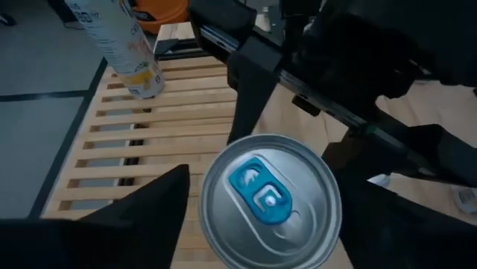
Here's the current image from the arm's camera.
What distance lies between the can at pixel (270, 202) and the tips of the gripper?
~1.0 inches.
